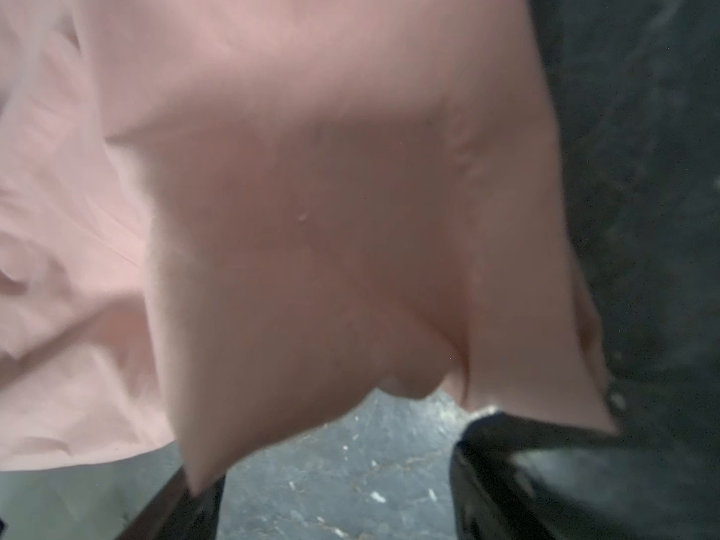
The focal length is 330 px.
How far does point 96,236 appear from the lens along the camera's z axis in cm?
16.0

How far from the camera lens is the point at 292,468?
164 millimetres

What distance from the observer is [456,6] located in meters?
0.07

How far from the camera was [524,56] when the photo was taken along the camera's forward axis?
6.6 centimetres

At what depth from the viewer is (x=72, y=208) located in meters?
0.16

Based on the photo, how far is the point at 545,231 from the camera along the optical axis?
0.07 meters

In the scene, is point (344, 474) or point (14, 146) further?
point (14, 146)

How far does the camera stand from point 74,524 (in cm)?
58.3

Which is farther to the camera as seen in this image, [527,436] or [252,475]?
[252,475]

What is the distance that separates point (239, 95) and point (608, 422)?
0.381ft

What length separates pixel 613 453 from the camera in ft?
0.25

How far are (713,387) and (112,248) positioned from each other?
212mm

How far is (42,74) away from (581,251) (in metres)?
0.22

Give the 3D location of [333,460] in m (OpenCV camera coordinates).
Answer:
(-0.012, 0.075, 0.141)

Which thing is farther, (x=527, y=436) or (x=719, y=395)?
(x=527, y=436)

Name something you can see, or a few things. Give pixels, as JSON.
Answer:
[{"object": "pink hem", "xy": [293, 275]}]

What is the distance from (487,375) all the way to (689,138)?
0.05 metres

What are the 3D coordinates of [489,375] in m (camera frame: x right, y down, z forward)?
(0.030, 0.023, 0.080)
